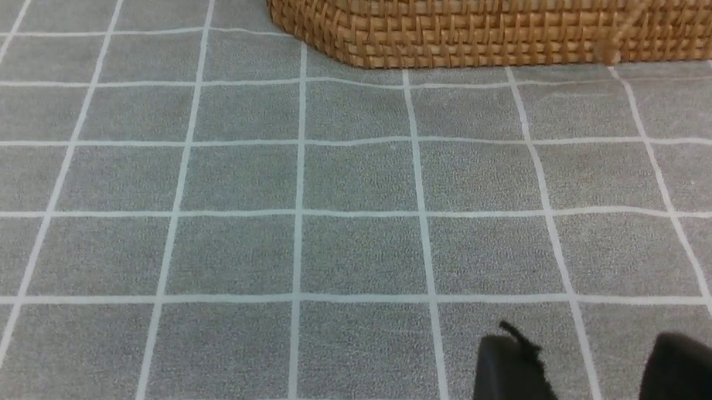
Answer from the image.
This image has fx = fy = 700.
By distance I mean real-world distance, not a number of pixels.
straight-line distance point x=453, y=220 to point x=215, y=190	9.4 centimetres
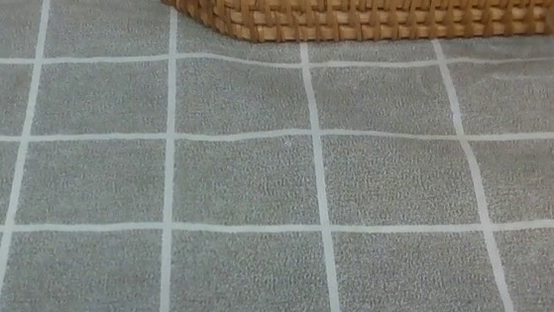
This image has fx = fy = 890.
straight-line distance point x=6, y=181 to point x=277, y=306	9.5 centimetres
